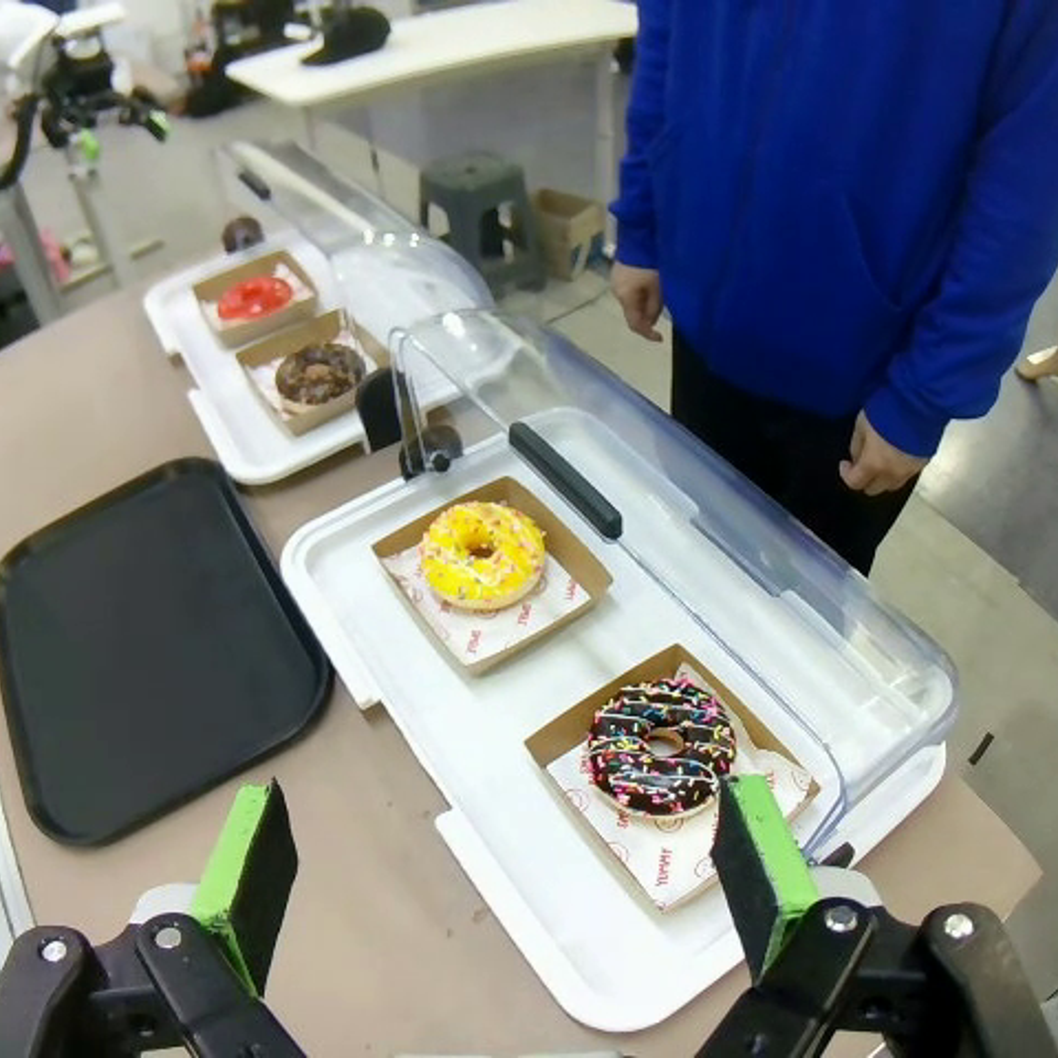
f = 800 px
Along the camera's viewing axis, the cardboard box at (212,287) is 916 mm out.
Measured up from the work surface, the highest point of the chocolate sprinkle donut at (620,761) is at 46 mm.
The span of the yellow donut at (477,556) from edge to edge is 92 mm.
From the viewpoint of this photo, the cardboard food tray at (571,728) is 503 mm away.
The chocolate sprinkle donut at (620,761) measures 92 mm across.
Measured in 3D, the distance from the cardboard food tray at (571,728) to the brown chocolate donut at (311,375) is 466 mm.
